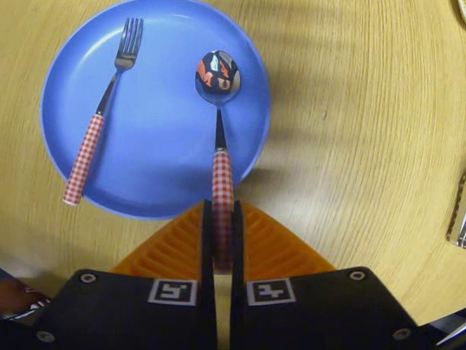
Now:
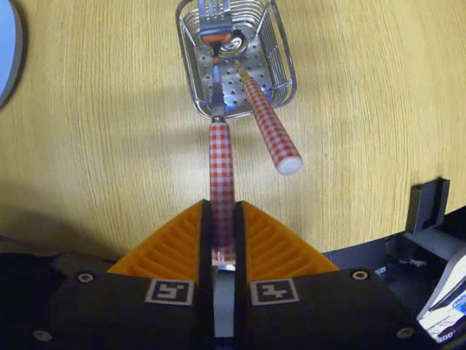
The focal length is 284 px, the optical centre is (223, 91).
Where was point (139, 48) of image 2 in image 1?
[416, 175]
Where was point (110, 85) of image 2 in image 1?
[371, 212]
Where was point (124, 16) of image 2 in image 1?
[409, 130]
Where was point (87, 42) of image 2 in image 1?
[357, 150]
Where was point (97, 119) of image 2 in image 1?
[338, 247]
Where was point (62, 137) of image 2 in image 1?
hidden
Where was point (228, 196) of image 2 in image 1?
on the gripper
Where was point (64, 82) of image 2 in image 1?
[308, 195]
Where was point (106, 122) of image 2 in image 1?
[347, 252]
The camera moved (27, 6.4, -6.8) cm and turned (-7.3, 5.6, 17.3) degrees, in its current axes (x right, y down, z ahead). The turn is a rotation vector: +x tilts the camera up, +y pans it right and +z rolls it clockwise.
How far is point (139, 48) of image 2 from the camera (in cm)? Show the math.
In image 1: (416, 175)
Lens distortion: too large to triangulate
Estimated depth ~ 30.6 cm
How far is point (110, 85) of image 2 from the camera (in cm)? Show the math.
In image 1: (371, 212)
Lens distortion: too large to triangulate
Estimated depth ~ 30.7 cm
